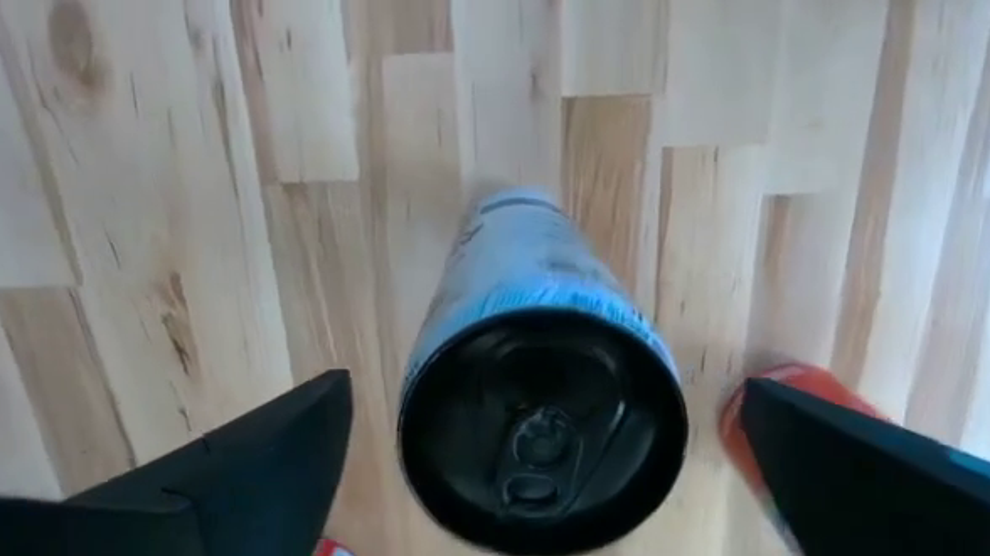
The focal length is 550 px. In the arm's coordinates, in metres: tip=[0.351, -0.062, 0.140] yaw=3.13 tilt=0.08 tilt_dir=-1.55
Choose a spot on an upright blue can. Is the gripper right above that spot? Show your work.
Upright blue can: at (539, 379)
Where the gripper would land: (559, 397)
Error right in the image ≈ -0.004 m
Error up in the image ≈ 0.007 m
Image right, in the arm's axes = (cos(yaw), sin(yaw)) = (cos(3.13), sin(3.13)) = (-1.000, 0.012)
Image up, in the arm's axes = (-sin(yaw), cos(yaw)) = (-0.012, -1.000)
Move = error right · image right + error up · image up = -0.004 · (-1.000, 0.012) + 0.007 · (-0.012, -1.000) = (0.004, -0.007) m
Goal = tip + move = (0.351, -0.062) + (0.004, -0.007) = (0.355, -0.069) m
Length of the move = √(0.004² + (-0.007)²) = 0.008 m
Lined up (within 0.02 m)? 0.008 < 0.02, so yes
